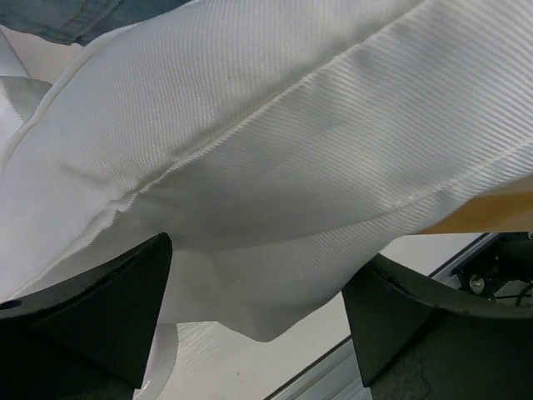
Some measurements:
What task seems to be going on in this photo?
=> A piece of white cloth seems to be being handled, perhaps to pick it up or fold it.
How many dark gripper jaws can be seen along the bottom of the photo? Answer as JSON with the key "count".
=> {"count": 2}
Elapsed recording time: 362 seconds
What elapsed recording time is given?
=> 362 seconds
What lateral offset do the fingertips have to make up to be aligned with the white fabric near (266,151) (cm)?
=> Right 0.6 centimetres.
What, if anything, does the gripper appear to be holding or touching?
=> It appears to be touching white ribbed fabric, which lies between and over its jaws.
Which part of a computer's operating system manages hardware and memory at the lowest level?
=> The kernel
